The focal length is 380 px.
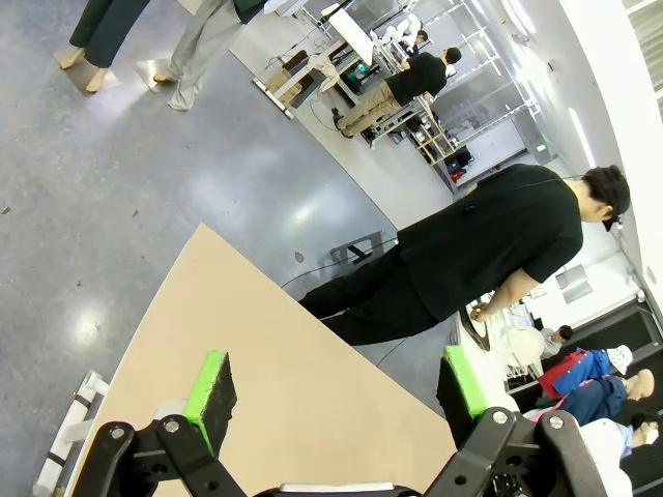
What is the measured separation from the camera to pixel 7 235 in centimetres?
96.6

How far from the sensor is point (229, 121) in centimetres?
233.3

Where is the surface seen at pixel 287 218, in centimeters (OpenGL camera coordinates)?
(-27.4, 22.4, -237.2)

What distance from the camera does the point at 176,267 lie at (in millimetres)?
541

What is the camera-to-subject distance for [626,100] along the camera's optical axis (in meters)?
2.642

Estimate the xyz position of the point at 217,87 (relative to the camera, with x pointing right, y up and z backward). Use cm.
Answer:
(-80.2, 117.6, -239.3)

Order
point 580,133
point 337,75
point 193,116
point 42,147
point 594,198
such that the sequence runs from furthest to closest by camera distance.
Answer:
1. point 580,133
2. point 337,75
3. point 193,116
4. point 42,147
5. point 594,198

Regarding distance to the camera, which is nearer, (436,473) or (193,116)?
(436,473)

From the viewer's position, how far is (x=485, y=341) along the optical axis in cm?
172.0

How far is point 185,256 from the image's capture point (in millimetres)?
565

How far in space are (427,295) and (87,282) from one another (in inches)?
47.42

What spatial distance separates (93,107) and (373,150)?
134.41 inches

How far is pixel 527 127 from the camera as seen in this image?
518.9 centimetres

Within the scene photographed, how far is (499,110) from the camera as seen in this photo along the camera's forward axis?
513.3 cm

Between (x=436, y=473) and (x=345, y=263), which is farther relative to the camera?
(x=345, y=263)

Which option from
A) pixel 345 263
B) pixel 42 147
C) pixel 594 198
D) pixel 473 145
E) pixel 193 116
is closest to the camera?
pixel 594 198

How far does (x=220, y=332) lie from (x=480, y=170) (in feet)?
19.752

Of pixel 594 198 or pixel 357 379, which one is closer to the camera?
pixel 357 379

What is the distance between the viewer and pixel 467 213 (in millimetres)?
1141

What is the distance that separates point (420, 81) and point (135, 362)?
148.02 inches

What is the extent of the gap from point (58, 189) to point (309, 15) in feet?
15.839

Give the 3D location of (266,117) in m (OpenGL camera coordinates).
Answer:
(-0.492, 1.054, -2.741)

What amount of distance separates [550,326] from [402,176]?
117.22 inches
